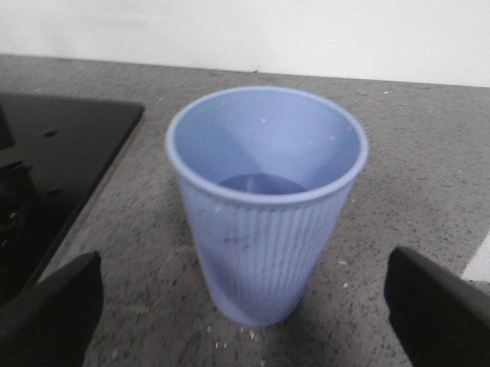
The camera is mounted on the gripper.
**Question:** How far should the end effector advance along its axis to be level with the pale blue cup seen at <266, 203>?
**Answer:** 1.5 cm.

